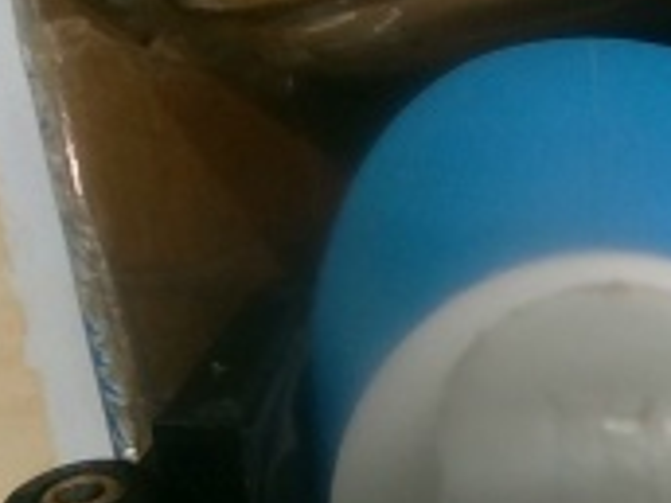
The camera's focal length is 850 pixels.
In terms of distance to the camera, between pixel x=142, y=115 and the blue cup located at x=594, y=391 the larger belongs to pixel x=142, y=115.
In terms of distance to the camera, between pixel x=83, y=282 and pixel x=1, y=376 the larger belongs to pixel x=1, y=376.
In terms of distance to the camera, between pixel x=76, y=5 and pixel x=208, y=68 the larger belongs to pixel x=208, y=68.
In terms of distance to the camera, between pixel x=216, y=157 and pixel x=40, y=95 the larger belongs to pixel x=216, y=157.
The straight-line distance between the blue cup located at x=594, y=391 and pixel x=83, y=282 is 6.6 cm.
